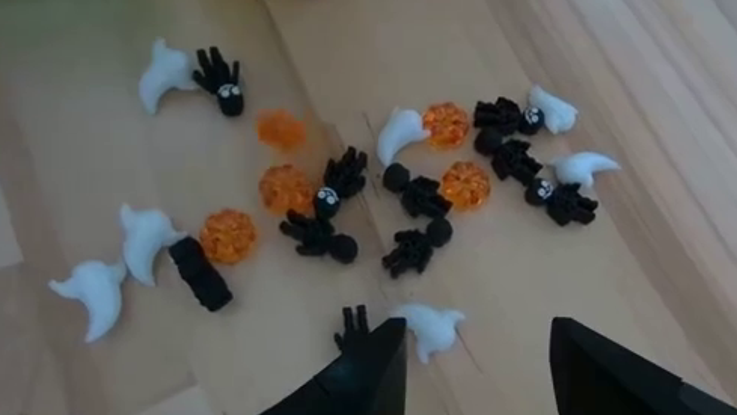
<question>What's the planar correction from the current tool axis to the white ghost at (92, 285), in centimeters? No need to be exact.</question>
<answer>left: 15cm, down: 3cm</answer>
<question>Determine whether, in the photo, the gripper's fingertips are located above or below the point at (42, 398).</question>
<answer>above</answer>
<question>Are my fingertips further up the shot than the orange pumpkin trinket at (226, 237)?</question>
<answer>no</answer>
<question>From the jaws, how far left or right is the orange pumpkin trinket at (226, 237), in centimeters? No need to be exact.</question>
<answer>left: 10cm</answer>
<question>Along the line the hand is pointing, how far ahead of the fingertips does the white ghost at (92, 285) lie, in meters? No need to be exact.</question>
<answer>0.08m</answer>
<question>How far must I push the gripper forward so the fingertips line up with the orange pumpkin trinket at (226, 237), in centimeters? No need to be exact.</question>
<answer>10cm</answer>
